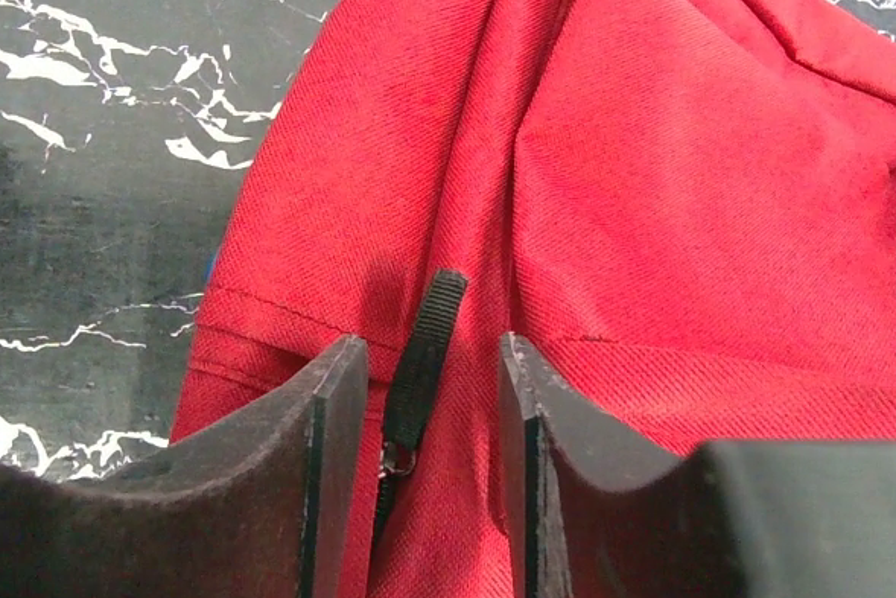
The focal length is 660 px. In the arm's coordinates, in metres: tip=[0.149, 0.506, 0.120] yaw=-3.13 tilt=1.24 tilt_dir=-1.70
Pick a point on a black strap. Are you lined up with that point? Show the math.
Black strap: at (416, 382)
Where the gripper would land, going straight down: (412, 358)
Gap right in the picture ≈ 0.002 m
Gap up in the picture ≈ -0.005 m
Picture right, in the arm's axes = (cos(yaw), sin(yaw)) = (cos(-3.13), sin(-3.13)) = (-1.000, -0.012)
Picture up, in the arm's axes = (-sin(yaw), cos(yaw)) = (0.012, -1.000)
Move = gap right * picture right + gap up * picture up = 0.002 * (-1.000, -0.012) + (-0.005) * (0.012, -1.000) = (-0.002, 0.005) m
Target = tip + move = (0.149, 0.506) + (-0.002, 0.005) = (0.147, 0.511) m
Length of the move = sqrt((-0.002)^2 + 0.005^2) = 0.005 m
Lined up (within 0.02 m)? 0.005 < 0.02, so yes
